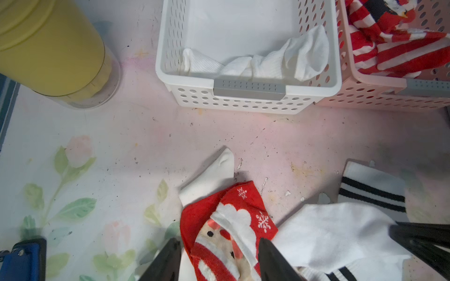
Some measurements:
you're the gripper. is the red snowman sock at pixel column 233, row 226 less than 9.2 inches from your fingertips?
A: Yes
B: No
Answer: A
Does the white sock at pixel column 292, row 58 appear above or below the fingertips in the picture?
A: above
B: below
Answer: A
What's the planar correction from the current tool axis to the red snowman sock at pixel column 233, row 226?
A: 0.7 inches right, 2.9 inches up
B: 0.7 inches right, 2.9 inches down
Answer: B
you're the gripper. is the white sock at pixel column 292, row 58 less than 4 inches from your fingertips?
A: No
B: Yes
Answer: A
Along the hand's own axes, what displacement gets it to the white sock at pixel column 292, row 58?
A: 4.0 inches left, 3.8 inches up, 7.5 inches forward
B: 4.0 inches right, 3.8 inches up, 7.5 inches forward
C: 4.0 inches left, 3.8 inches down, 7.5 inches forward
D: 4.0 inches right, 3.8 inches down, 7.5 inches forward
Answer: B
